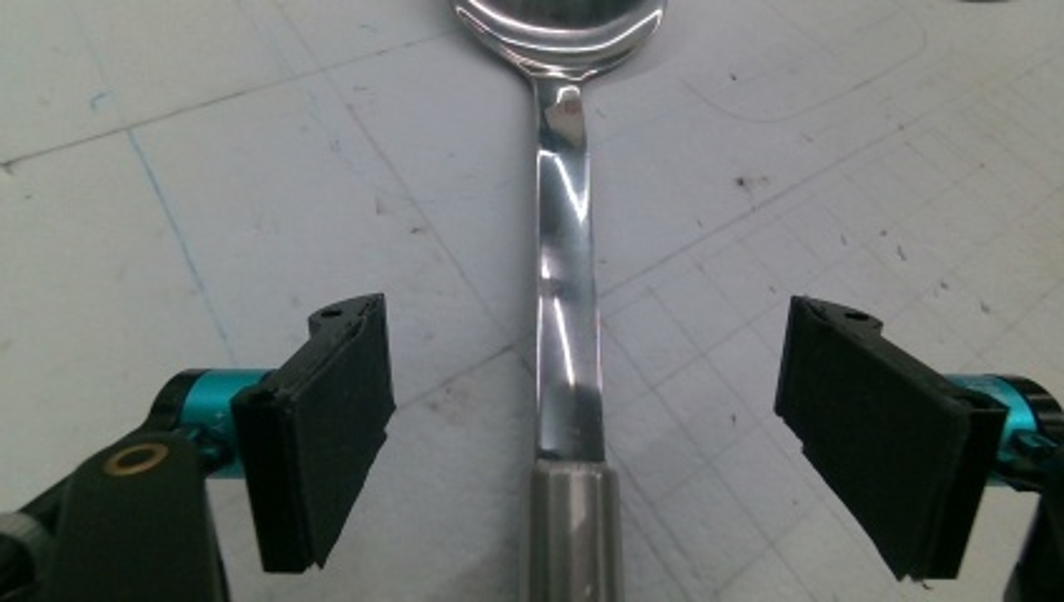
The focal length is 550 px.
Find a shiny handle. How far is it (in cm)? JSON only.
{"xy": [570, 570], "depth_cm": 9.4}
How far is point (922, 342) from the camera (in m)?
0.171
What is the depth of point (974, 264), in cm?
19.0
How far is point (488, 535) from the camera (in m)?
0.128
